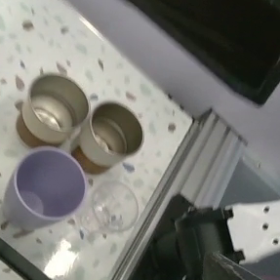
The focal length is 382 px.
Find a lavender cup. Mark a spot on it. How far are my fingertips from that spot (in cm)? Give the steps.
Where the fingertips would meet: at (95, 259), depth ≈ 14.8 cm
Lavender cup: at (45, 185), depth ≈ 46.0 cm
Forward = object depth - fingertip depth = 46.0 - 14.8 = 31.2 cm
Right of the fingertips ≈ -7.8 cm
Down from the fingertips ≈ -3.7 cm
Distance = √(forward² + right² + down²) = √(31.2² + (-7.8)² + (-3.7)²) = 32.4 cm
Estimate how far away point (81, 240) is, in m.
0.502
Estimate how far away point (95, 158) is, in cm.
49.0
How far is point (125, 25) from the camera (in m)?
0.644
